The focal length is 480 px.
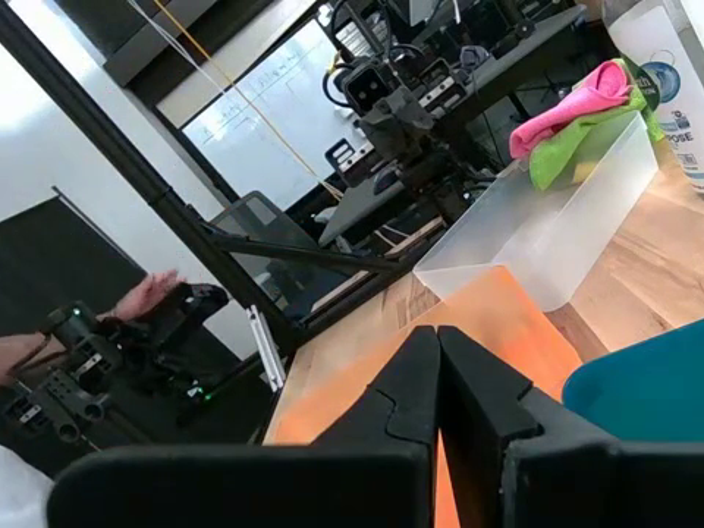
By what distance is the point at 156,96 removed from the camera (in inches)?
145.88

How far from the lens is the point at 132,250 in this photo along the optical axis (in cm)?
291.5

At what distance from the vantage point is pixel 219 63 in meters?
3.61

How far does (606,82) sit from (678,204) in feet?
0.68

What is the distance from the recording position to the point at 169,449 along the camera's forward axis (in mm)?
37

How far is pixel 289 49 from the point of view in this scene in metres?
3.48

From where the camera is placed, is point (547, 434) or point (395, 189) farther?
point (395, 189)

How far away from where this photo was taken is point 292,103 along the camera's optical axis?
3.54 metres

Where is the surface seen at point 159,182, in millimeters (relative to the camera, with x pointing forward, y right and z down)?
(777, -299, -127)

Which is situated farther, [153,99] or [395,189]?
[153,99]

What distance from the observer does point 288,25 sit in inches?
137.87

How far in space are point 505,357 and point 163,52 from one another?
12.827 feet

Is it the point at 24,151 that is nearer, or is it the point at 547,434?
the point at 547,434

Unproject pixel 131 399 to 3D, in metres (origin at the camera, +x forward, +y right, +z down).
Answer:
(0.873, -0.385, 0.239)

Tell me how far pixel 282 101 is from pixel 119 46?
49.85 inches

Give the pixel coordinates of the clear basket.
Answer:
(549, 242)

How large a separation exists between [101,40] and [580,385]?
427.0cm

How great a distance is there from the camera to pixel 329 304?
34.31 inches
